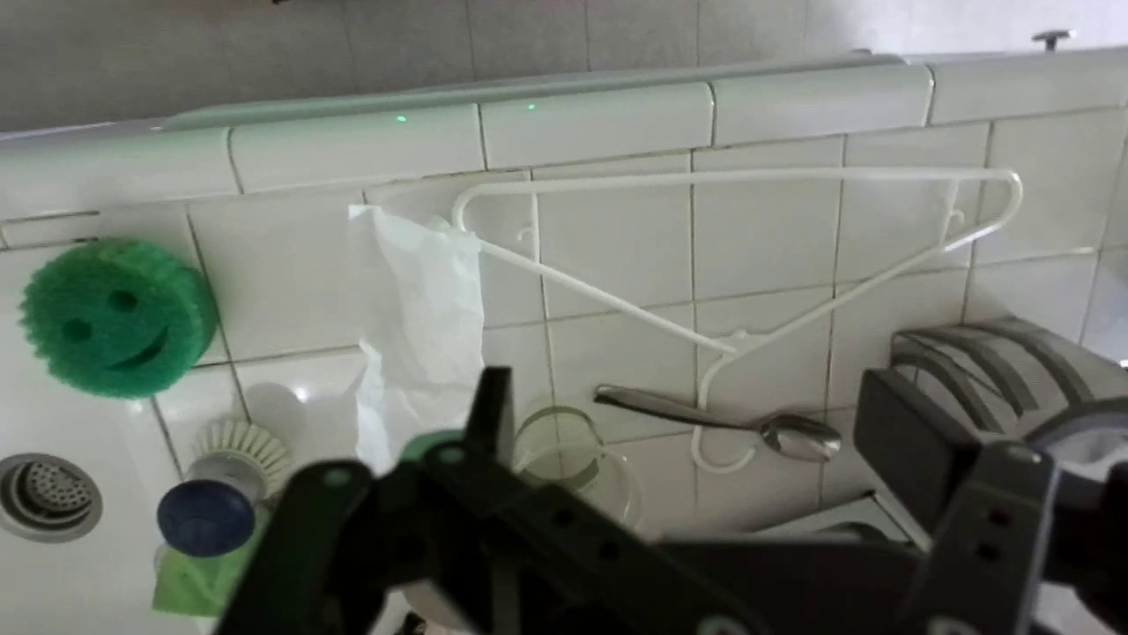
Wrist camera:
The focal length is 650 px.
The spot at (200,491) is 3 inches above the work surface.
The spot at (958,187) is 0 inches above the work surface.
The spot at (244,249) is 0 inches above the work surface.
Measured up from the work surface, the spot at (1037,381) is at 4 inches.
